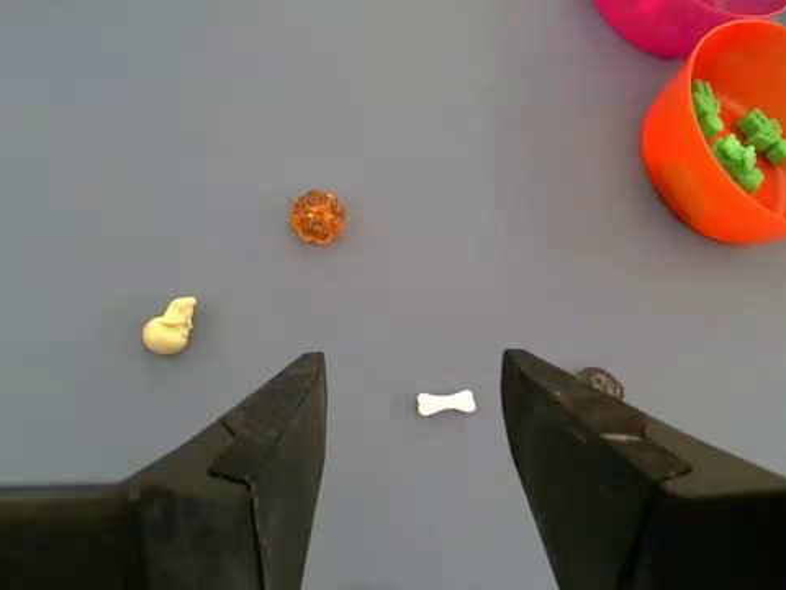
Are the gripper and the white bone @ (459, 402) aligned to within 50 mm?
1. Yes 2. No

2.

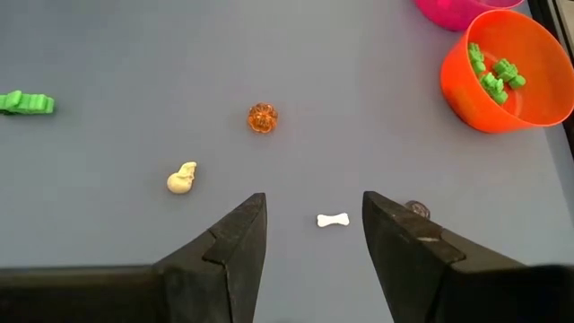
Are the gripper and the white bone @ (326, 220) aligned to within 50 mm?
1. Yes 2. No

2.

